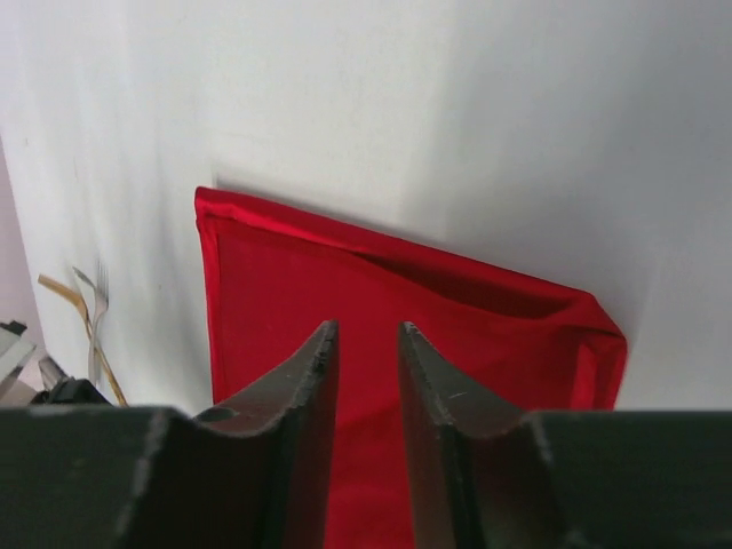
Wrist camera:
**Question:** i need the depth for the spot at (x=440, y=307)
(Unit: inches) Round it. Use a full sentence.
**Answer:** The distance from the camera to the spot at (x=440, y=307) is 7 in.

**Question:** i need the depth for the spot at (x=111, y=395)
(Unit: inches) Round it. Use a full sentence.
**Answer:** The distance from the camera to the spot at (x=111, y=395) is 20 in.

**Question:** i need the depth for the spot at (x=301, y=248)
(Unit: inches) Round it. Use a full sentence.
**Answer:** The distance from the camera to the spot at (x=301, y=248) is 9 in.

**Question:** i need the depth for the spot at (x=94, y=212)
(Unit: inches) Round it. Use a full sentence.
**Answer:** The distance from the camera to the spot at (x=94, y=212) is 17 in.

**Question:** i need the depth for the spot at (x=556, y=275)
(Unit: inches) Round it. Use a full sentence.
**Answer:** The distance from the camera to the spot at (x=556, y=275) is 6 in.

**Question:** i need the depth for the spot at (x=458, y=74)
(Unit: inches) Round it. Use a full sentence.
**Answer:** The distance from the camera to the spot at (x=458, y=74) is 6 in.

